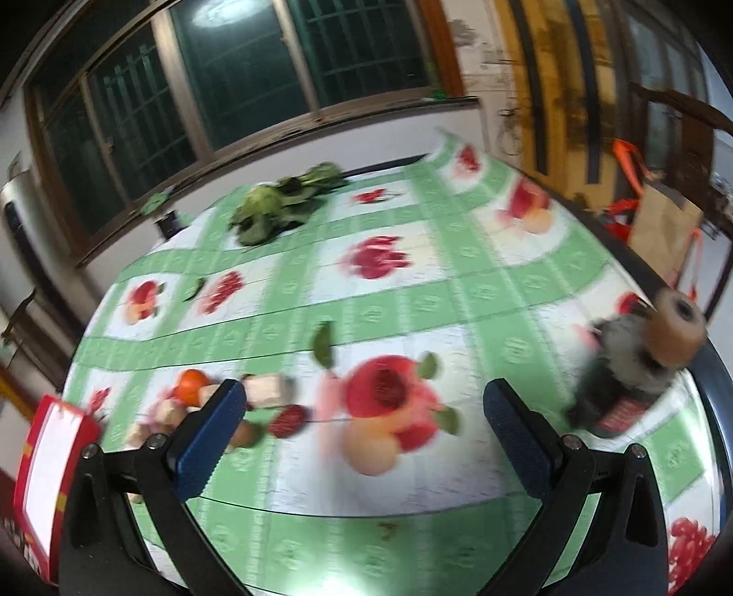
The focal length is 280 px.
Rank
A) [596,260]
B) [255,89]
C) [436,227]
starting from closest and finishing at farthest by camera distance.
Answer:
[596,260] < [436,227] < [255,89]

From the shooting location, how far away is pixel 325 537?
0.118 meters

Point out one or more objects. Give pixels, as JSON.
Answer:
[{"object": "tape roll", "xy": [670, 338]}]

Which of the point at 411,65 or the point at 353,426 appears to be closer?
the point at 353,426

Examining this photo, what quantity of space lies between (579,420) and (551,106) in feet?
4.378

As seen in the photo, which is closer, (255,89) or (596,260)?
(596,260)

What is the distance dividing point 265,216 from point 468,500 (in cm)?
45.4

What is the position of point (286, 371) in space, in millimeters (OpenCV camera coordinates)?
(-64, 57, 223)

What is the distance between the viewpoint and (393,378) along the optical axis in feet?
0.633

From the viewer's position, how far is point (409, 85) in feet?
3.722

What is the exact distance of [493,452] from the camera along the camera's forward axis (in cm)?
13.4

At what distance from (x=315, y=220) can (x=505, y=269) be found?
31.2cm

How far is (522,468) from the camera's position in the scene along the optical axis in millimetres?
67

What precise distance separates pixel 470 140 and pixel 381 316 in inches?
51.21

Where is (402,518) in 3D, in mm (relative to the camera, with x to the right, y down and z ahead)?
(21, 117, 120)

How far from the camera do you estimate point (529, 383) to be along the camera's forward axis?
158 millimetres

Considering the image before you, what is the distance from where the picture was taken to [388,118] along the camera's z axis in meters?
1.074

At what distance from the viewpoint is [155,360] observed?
28.0 centimetres
